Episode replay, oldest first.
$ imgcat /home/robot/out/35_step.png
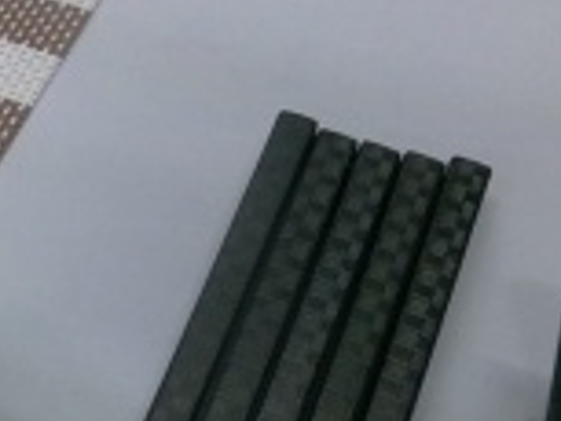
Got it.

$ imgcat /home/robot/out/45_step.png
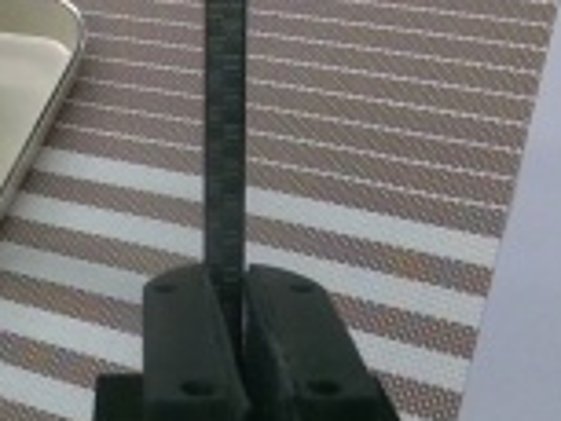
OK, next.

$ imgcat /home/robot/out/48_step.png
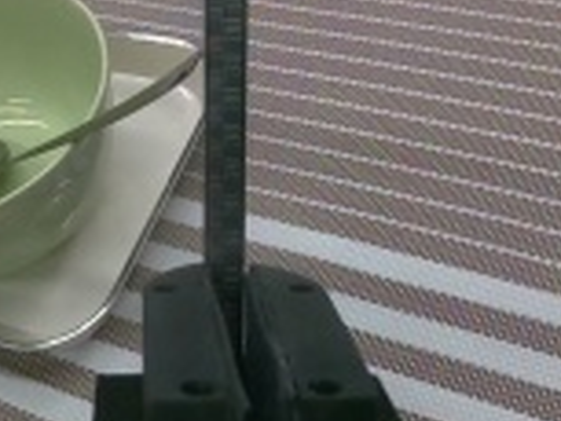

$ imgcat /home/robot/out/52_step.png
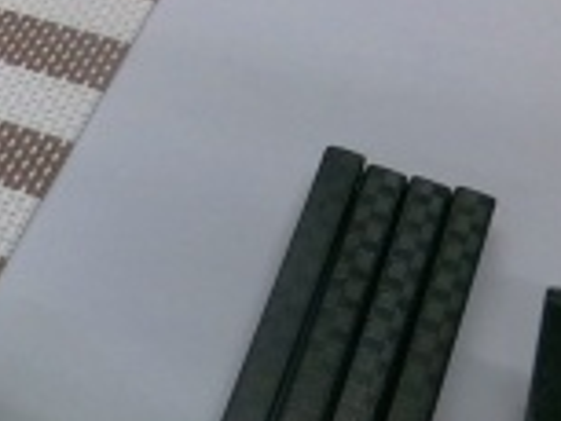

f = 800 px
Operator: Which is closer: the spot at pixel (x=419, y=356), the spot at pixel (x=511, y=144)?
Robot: The nearer one is the spot at pixel (x=419, y=356).
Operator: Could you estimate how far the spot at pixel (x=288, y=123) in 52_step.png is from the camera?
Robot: Around 0.131 m.
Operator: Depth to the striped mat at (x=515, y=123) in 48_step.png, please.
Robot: Approximately 0.325 m.
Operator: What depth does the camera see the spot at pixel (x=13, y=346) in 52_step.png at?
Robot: About 0.103 m from the camera.
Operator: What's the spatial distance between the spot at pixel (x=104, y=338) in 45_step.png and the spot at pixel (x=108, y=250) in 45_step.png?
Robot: Around 0.035 m.
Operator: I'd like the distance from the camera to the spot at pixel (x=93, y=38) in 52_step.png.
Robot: 0.136 m, roughly.
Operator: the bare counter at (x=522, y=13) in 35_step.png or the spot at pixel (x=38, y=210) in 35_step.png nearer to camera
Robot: The spot at pixel (x=38, y=210) in 35_step.png is closer.
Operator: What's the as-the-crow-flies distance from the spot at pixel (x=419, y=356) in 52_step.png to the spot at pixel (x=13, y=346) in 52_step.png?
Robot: I get 0.054 m.
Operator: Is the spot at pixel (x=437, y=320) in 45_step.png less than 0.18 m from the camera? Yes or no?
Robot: No
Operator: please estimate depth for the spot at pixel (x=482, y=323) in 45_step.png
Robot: Somewhere near 0.257 m.
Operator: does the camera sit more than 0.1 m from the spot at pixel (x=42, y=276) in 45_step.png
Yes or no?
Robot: Yes
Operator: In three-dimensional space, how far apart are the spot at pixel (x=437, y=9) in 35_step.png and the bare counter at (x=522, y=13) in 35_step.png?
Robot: They're about 0.014 m apart.
